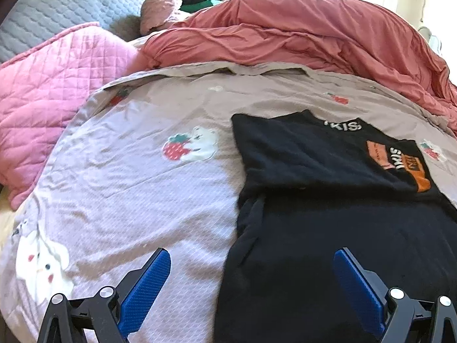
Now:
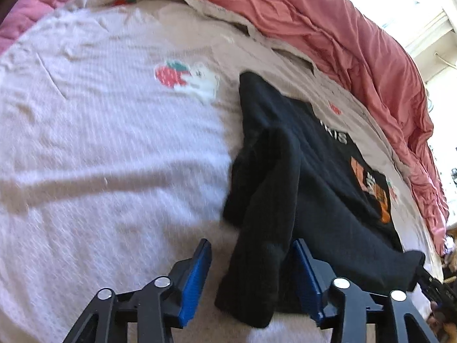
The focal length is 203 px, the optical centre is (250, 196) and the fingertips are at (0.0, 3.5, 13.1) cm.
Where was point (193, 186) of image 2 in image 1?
[206, 230]
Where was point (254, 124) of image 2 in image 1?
[248, 161]
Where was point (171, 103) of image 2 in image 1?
[180, 173]
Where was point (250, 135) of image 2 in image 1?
[247, 172]
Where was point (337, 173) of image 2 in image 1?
[346, 167]
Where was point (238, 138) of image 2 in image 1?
[241, 178]
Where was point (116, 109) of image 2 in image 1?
[142, 193]
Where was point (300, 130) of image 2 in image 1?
[293, 145]
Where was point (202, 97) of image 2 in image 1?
[204, 157]
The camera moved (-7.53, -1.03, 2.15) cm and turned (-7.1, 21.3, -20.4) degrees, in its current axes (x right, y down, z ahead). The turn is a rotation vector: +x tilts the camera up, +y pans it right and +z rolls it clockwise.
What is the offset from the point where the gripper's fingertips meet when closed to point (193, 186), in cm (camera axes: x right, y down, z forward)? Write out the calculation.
Match in image 1: (206, 230)
Lens distortion: small
Corrected for the turn = (206, 230) rotated by (7.1, -21.3, 20.4) degrees = (111, 173)
Shift in x = 111 - 193 = -82 px
Pixels from centre = 111 - 250 = -139 px
Depth = (focal length * move right - pixels from centre * move ahead) / shift = (203 * (-7.53) - (-139) * 2.15) / (-82) = (-1528.59 - (-298.85)) / (-82) = -1229.74 / (-82) = 15.0 cm
Right of the camera = (x - centre x) * depth / focal length = (193 - 250) * 15.0 / 203 = -4.2 cm
Down from the camera = (y - centre y) * depth / focal length = (186 - 196) * 15.0 / 203 = -0.7 cm
From the fingertips = (right, down, depth) - fingertips = (-4.2, -0.7, 15.0) - (0.0, 3.5, 13.1) = (-4.2, -4.2, 1.9) cm
Between the fingers? no
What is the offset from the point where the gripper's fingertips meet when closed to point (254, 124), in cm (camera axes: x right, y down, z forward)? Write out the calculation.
Match in image 1: (248, 161)
Lens distortion: small
Corrected for the turn = (248, 161) rotated by (7.1, -21.3, 20.4) degrees = (188, 119)
Shift in x = 188 - 254 = -66 px
Pixels from centre = 188 - 250 = -62 px
Depth = (focal length * move right - pixels from centre * move ahead) / shift = (203 * (-7.53) - (-62) * 2.15) / (-66) = (-1528.59 - (-133.3)) / (-66) = -1395.29 / (-66) = 21.1 cm
Right of the camera ≈ 0.5 cm
Down from the camera ≈ -7.9 cm
From the fingertips = (right, down, depth) - fingertips = (0.5, -7.9, 21.1) - (0.0, 3.5, 13.1) = (0.5, -11.4, 8.0) cm
Between the fingers? no
